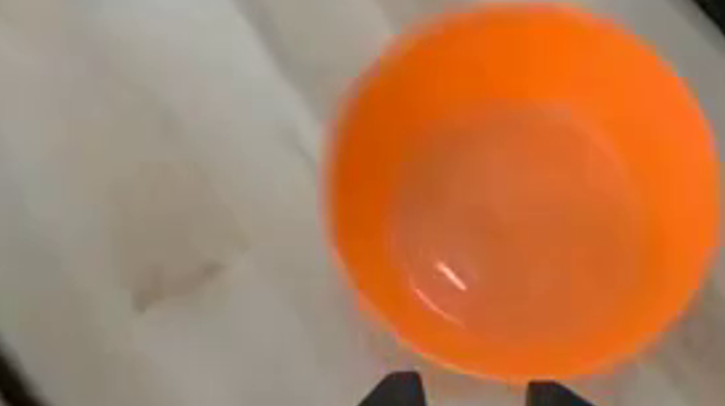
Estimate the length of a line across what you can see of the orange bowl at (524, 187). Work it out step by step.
True span: about 12.6 cm
Edges: (327, 193), (721, 193)
Span in the image = 721 - 327 = 394 px
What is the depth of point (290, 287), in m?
0.306
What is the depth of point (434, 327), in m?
0.298
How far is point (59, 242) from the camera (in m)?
0.308
